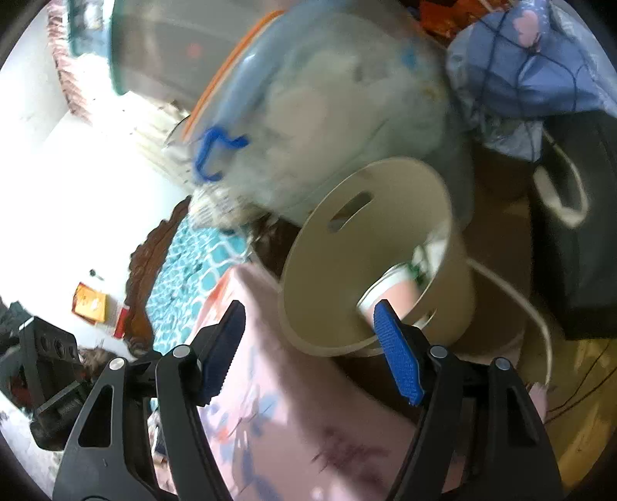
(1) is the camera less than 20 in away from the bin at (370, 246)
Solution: Yes
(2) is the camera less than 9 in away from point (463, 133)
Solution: No
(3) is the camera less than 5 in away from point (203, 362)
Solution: Yes
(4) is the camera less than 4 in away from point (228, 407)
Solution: No
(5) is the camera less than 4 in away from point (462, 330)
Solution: No
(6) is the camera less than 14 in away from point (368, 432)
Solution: Yes
